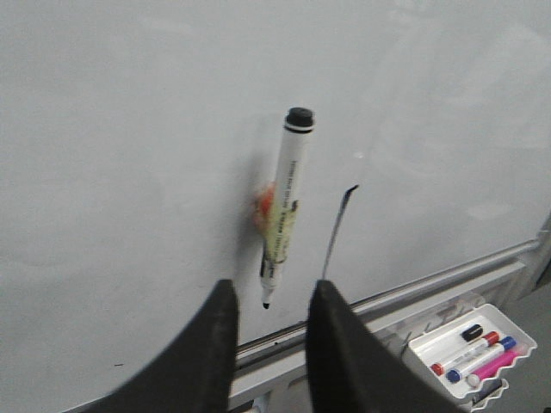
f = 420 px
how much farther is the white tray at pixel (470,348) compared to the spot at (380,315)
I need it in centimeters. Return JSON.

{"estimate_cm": 13.3}

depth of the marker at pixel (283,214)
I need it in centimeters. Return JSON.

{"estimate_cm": 23.7}

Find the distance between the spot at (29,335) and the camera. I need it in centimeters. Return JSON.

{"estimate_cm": 21.0}

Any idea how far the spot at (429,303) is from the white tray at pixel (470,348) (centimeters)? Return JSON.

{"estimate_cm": 14.5}

